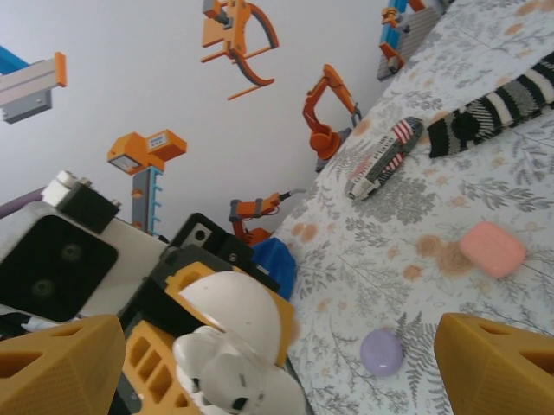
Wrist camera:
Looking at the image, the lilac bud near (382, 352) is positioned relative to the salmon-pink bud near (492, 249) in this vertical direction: down.
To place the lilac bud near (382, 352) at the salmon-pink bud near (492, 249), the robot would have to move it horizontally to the right in the image.
